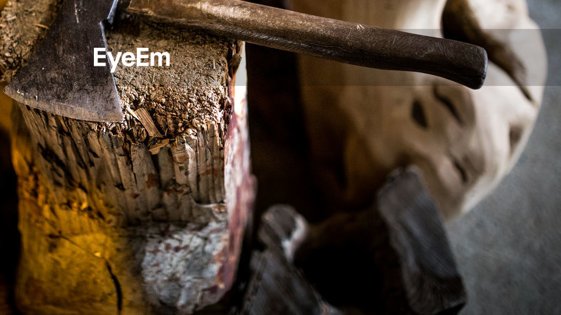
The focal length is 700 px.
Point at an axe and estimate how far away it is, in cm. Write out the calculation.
Location: (221, 16)
Edges: (46, 35), (484, 51)
Span in pixels = √((484 - 46)² + (51 - 35)²) = 438 px
True span ≈ 40.2 cm
Distance = focal length · true span / span in pixels = 700 · 40.2 / 438 = 64.2 cm
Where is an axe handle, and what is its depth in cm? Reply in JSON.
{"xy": [306, 32], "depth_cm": 64.3}
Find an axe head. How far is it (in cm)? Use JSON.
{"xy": [77, 42], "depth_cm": 64.2}
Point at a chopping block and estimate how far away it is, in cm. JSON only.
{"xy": [130, 172], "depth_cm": 65.9}
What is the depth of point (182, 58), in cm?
64.7
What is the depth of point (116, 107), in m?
0.612
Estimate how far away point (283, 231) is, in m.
0.892
